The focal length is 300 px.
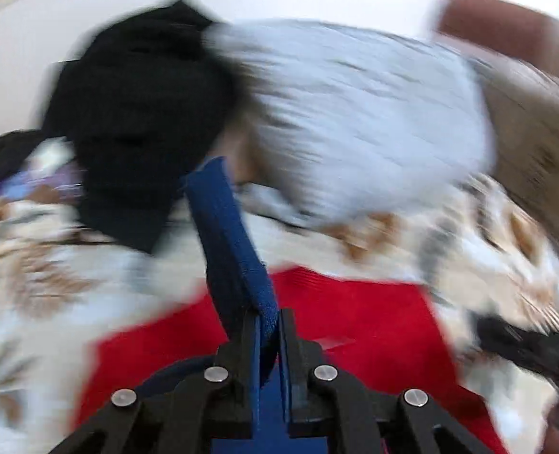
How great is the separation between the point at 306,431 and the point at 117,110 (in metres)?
0.493

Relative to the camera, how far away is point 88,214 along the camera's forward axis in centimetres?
38.5

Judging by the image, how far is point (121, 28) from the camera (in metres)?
0.446

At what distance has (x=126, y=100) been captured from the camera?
0.408 meters

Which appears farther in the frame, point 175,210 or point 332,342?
point 175,210

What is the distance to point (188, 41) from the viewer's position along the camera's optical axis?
19.34 inches

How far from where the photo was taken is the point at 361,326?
0.315m

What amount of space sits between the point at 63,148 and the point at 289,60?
0.469 meters

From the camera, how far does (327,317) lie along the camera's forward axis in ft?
1.051

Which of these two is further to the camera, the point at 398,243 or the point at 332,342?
the point at 398,243

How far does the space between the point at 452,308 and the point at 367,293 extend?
0.135 meters

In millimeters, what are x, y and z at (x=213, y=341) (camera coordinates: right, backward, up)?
(-68, -281, -118)

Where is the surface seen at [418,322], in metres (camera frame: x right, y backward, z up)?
(0.171, -0.318, -0.114)

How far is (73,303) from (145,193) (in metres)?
0.194

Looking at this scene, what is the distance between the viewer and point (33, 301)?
0.281 metres

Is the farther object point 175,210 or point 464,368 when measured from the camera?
point 175,210

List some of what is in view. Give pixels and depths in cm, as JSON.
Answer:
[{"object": "small red sweater", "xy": [361, 327], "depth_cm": 31.2}, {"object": "pale grey-blue pillow", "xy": [361, 112], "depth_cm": 43.4}, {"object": "black garment", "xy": [141, 117], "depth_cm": 40.4}]

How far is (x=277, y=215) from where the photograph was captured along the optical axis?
0.436m
